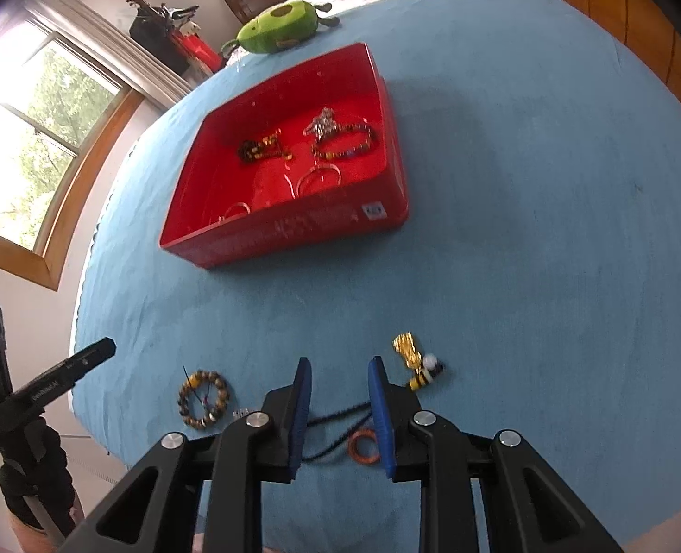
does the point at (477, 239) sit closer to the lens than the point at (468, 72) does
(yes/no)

Yes

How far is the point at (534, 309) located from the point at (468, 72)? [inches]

About 11.3 inches

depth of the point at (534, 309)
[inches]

About 6.6 inches

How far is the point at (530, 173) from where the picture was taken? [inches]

About 7.7 inches

